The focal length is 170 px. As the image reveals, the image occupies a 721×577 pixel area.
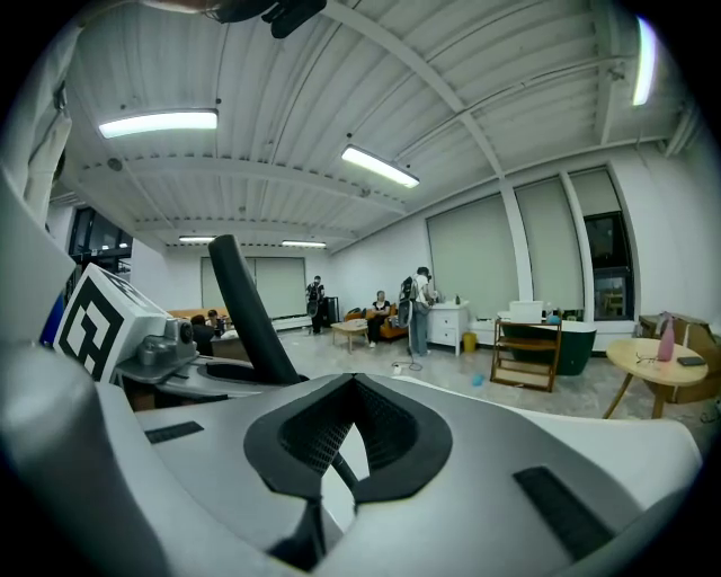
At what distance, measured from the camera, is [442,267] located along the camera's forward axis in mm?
3061

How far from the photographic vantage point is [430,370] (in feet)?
6.549

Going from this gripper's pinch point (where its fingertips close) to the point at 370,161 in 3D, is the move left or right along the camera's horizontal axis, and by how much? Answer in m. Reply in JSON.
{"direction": "right", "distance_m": 0.124}

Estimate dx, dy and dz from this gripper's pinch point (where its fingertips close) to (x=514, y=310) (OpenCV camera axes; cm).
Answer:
(153.5, 15.7, 122.6)

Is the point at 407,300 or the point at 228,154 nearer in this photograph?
the point at 228,154

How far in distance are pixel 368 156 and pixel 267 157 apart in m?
1.246

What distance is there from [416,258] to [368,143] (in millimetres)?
2372

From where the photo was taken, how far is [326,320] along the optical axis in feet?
16.553

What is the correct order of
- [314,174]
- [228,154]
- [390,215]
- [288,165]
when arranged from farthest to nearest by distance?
[390,215] → [314,174] → [288,165] → [228,154]

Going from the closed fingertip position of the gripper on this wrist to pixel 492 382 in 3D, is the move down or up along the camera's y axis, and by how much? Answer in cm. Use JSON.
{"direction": "down", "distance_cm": 94.2}

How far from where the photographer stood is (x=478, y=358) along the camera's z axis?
6.639 ft

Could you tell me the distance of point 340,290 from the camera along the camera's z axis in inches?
220.75

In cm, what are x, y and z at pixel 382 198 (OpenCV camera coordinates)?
(41.7, -162.6, 283.9)

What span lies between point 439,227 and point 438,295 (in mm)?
1348

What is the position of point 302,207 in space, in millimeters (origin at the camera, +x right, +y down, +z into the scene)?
(-1100, -1578, 3032)

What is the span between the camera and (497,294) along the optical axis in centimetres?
228.3

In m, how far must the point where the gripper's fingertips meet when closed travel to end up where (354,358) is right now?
2.760

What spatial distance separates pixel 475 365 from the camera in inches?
73.16

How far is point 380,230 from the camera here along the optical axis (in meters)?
4.223

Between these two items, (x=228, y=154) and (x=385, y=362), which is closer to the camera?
(x=228, y=154)

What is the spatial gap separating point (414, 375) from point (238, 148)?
3420mm

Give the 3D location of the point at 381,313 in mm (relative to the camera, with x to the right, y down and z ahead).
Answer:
(441, 493, 3364)

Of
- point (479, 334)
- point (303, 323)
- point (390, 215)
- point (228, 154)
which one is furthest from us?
point (303, 323)

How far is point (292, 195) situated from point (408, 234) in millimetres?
2466

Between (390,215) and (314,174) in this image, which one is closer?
(314,174)

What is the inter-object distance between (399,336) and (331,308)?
233.0 centimetres

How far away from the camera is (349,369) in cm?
228.3
